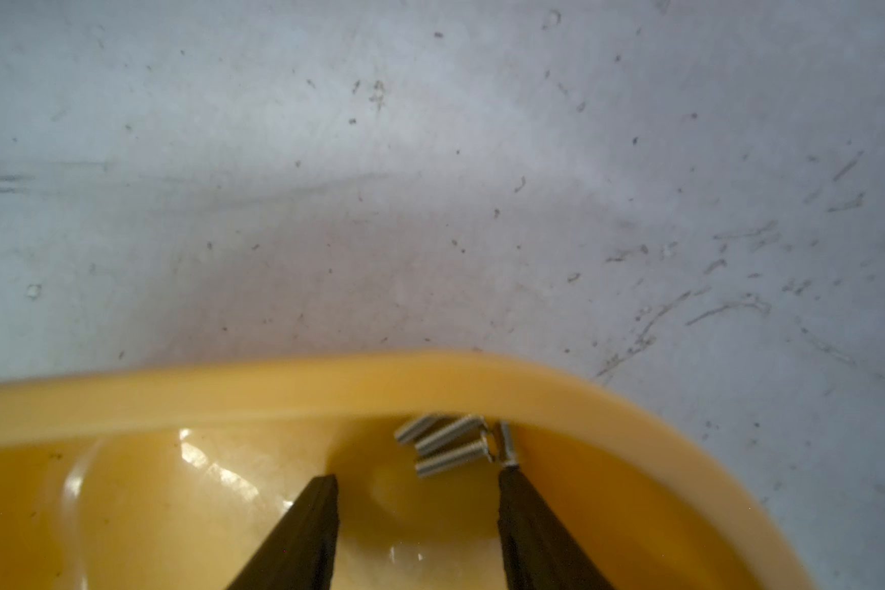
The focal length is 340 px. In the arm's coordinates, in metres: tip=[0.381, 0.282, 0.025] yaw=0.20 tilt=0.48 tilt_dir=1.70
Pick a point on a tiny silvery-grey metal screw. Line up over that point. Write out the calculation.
Tiny silvery-grey metal screw: at (470, 422)
Spot straight below the gripper: (416, 483)
Gap right in the image ≈ 0.016 m
Gap up in the image ≈ 0.018 m
Image right, in the arm's axes = (cos(yaw), sin(yaw)) = (cos(0.20), sin(0.20)) = (0.980, 0.199)
Image up, in the arm's axes = (-sin(yaw), cos(yaw)) = (-0.199, 0.980)
Move = gap right · image right + gap up · image up = 0.016 · (0.980, 0.199) + 0.018 · (-0.199, 0.980) = (0.012, 0.021) m
Target = tip + move = (0.381, 0.282) + (0.012, 0.021) = (0.393, 0.303) m
Distance to move = √(0.012² + 0.021²) = 0.024 m
Lined up already (within 0.02 m)? 0.024 ≥ 0.02, so no
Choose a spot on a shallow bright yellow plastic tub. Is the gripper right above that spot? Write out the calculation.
Shallow bright yellow plastic tub: at (115, 487)
Spot straight below the gripper: (416, 483)
Gap right in the image ≈ -0.086 m
Gap up in the image ≈ 0.001 m
Image right, in the arm's axes = (cos(yaw), sin(yaw)) = (cos(0.20), sin(0.20)) = (0.980, 0.199)
Image up, in the arm's axes = (-sin(yaw), cos(yaw)) = (-0.199, 0.980)
Move = gap right · image right + gap up · image up = -0.086 · (0.980, 0.199) + 0.001 · (-0.199, 0.980) = (-0.084, -0.016) m
Target = tip + move = (0.381, 0.282) + (-0.084, -0.016) = (0.297, 0.266) m
Distance to move = √((-0.084)² + (-0.016)²) = 0.086 m
Lined up (within 0.02 m)? 0.086 ≥ 0.02, so no
